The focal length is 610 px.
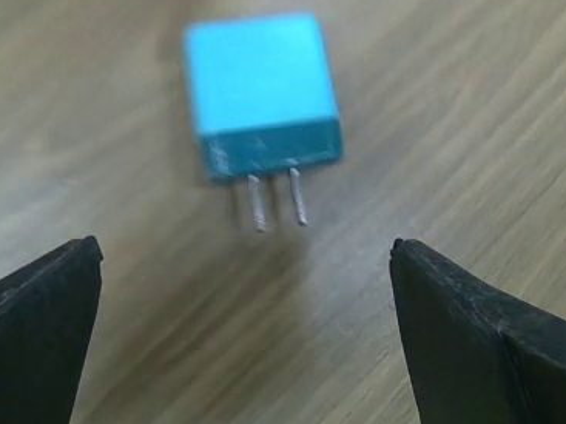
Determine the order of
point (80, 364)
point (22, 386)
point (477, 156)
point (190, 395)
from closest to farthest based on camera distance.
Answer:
point (22, 386) < point (80, 364) < point (190, 395) < point (477, 156)

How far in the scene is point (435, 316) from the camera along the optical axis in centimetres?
11.5

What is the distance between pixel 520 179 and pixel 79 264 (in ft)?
0.498

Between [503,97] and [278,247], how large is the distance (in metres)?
0.096

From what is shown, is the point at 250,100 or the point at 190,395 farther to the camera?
the point at 190,395

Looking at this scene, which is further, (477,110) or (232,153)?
(477,110)

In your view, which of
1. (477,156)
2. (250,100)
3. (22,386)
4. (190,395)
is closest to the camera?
(22,386)

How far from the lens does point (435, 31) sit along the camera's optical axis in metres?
0.207

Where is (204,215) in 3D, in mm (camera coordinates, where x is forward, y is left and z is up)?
(190, 25, -1)

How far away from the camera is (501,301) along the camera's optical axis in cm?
10.3

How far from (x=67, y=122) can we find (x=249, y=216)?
63 mm

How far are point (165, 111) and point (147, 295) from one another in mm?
57

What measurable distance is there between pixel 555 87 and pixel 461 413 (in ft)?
0.509

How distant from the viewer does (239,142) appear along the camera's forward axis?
16.6cm

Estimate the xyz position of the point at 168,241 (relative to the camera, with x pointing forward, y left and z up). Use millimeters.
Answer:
(187, 35, -9)

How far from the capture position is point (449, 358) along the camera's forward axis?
0.106 m

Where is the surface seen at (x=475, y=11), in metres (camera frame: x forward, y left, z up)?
(0.210, -0.068, 0.071)

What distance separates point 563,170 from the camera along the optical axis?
0.215m

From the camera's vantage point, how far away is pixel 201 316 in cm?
18.9

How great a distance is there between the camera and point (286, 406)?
193mm

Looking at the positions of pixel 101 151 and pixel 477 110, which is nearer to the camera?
pixel 101 151

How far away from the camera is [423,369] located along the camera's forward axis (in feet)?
0.412

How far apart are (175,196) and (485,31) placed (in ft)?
0.401
